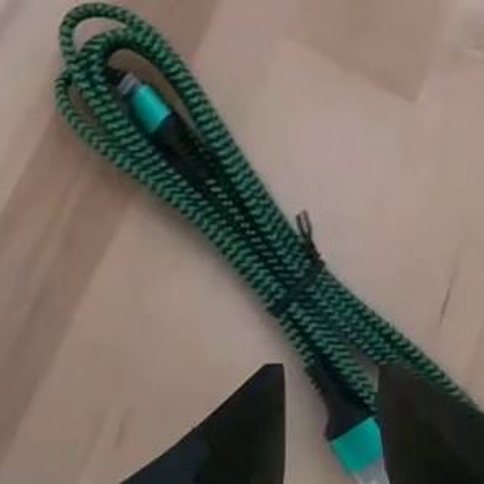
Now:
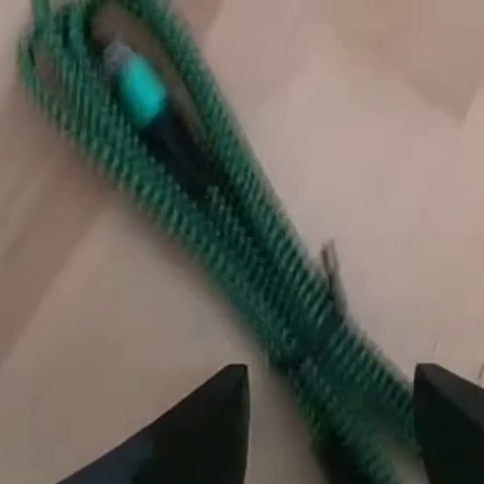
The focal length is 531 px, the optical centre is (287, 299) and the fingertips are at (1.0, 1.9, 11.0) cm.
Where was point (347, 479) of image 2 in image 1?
[334, 391]
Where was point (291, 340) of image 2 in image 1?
[280, 291]
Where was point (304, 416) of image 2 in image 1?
[295, 346]
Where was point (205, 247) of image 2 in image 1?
[207, 227]
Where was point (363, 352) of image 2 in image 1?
[338, 296]
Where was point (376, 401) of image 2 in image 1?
[352, 332]
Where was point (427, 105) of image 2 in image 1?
[382, 92]
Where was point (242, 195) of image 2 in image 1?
[235, 182]
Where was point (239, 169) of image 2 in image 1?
[231, 162]
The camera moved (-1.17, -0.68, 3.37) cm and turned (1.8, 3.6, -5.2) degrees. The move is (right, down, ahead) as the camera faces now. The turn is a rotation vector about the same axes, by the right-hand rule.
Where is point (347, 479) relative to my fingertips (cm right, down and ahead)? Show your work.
Same point in image 1: (334, 391)
Lens distortion: small
Without the rotation = (334, 391) rotated by (-1.8, -3.6, 5.2) degrees = (291, 410)
Disparity in y = 410 - 479 = -69 px
Pixels from centre = 410 - 299 = 111 px
Depth = (focal length × move down - pixels from centre × move ahead) / disparity = (531 × (-0.68) - 111 × 3.37) / (-69) = (-361.08 - 374.07) / (-69) = -735.15 / (-69) = 10.7 cm
Right of the camera = (x - centre x) × depth / focal length = (347 - 287) × 10.7 / 531 = 1.2 cm
Down from the camera = (y - centre y) × depth / focal length = (479 - 299) × 10.7 / 531 = 3.6 cm
Offset = (right, down, depth) - fingertips = (1.2, 3.6, 10.7) - (1.0, 1.9, 11.0) = (0.2, 1.7, -0.3) cm
Would the fingertips close on that exact spot? maybe
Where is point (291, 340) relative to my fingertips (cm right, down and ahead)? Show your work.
Same point in image 1: (280, 291)
Lens distortion: small
Without the rotation = (280, 291) rotated by (-1.8, -3.6, 5.2) degrees = (247, 306)
Disparity in x = 247 - 291 = -44 px
Pixels from centre = 247 - 287 = -40 px
Depth = (focal length × move right - pixels from centre × move ahead) / disparity = (531 × (-1.17) - (-40) × 3.37) / (-44) = (-621.27 - (-134.8)) / (-44) = -486.47 / (-44) = 11.1 cm
Right of the camera = (x - centre x) × depth / focal length = (291 - 287) × 11.1 / 531 = 0.1 cm
Down from the camera = (y - centre y) × depth / focal length = (340 - 299) × 11.1 / 531 = 0.9 cm
Offset = (right, down, depth) - fingertips = (0.1, 0.9, 11.1) - (1.0, 1.9, 11.0) = (-0.9, -1.0, 0.1) cm
Would the fingertips close on that exact spot? yes
